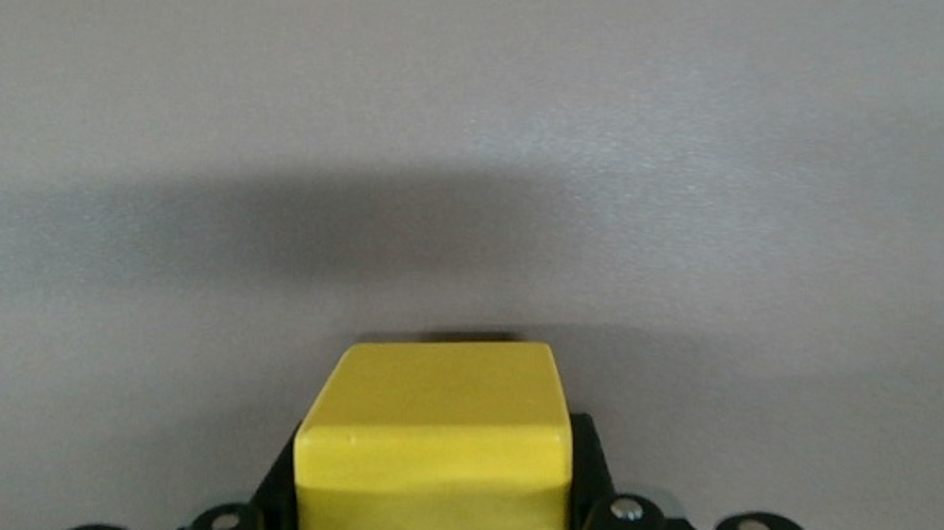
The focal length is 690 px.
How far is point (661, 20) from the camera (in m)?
0.182
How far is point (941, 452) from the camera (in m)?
0.180
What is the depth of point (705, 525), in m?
0.181
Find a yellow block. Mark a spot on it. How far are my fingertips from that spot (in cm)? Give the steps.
Where the fingertips would meet: pixel (444, 450), depth ~ 16.4 cm
Yellow block: pixel (436, 445), depth ~ 11.9 cm
Ahead = object depth - fingertip depth = 11.9 - 16.4 = -4.5 cm
Right of the fingertips ~ 0.2 cm
Down from the fingertips ~ -1.7 cm
Total distance = sqrt(ahead**2 + right**2 + down**2) = sqrt((-4.5)**2 + 0.2**2 + (-1.7)**2) = 4.8 cm
